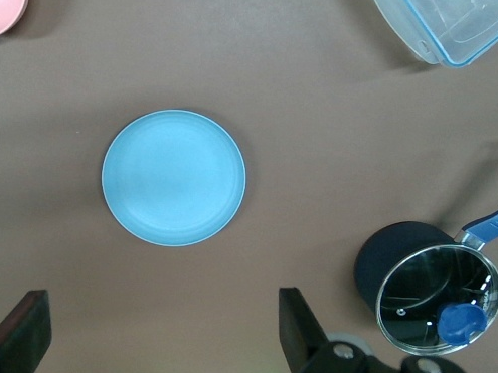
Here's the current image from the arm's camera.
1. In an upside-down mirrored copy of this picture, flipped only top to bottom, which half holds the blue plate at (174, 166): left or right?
Left
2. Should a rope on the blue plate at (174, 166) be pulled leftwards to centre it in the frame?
No
